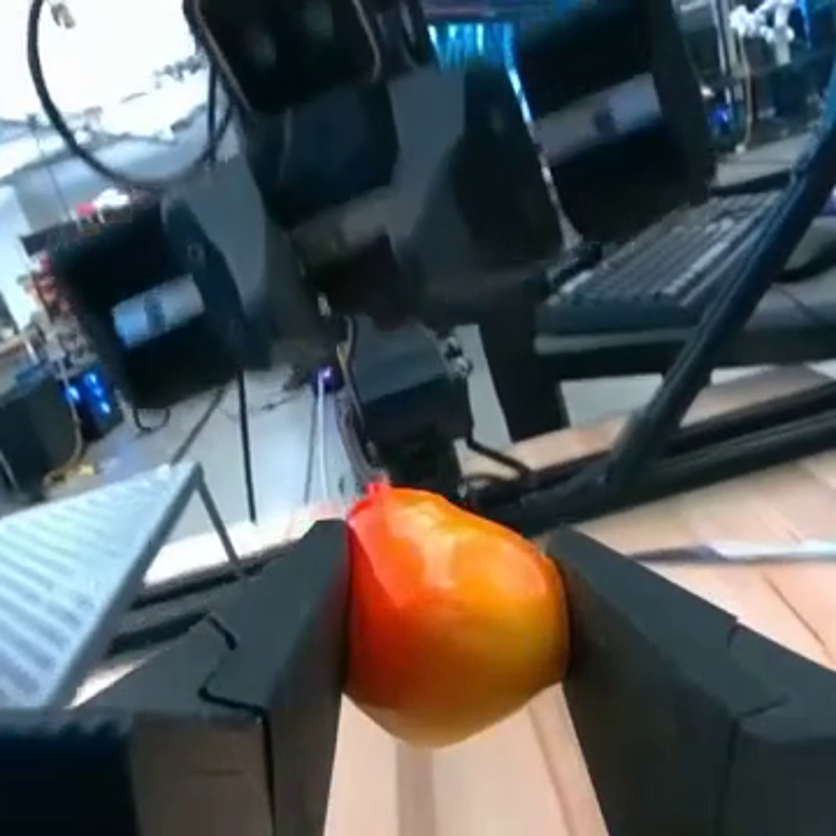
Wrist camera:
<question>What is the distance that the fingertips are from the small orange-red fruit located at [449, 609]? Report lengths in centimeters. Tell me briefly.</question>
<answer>The distance separating the small orange-red fruit located at [449, 609] from the fingertips is 2.2 cm.</answer>
